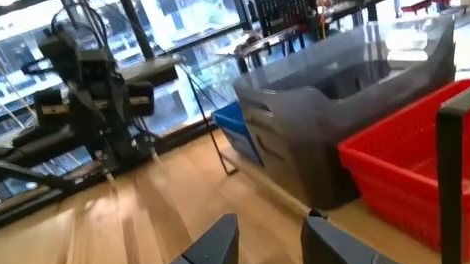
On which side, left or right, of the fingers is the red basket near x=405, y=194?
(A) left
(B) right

(B)

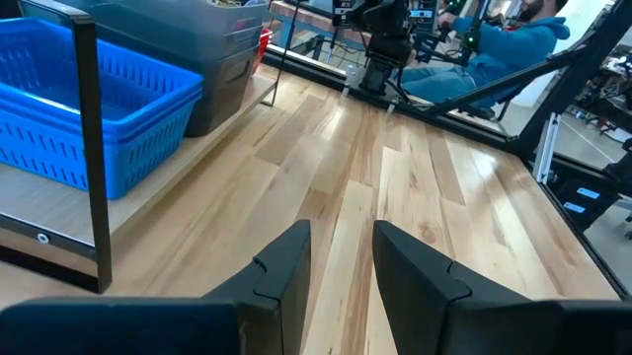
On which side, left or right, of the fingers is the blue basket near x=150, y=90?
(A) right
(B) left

(B)

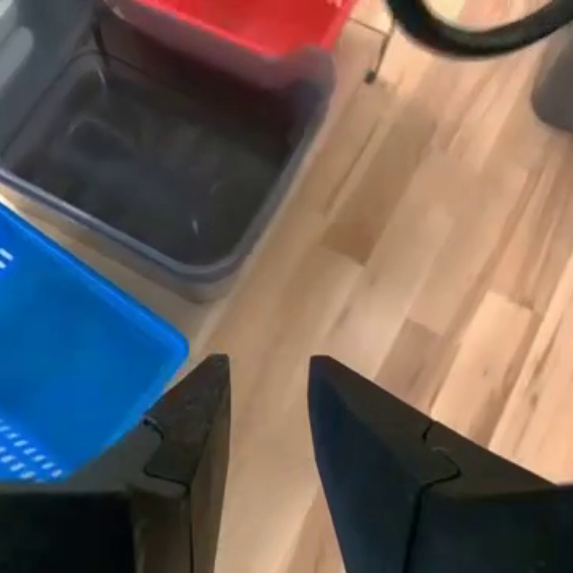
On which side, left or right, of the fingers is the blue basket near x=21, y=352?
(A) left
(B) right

(A)

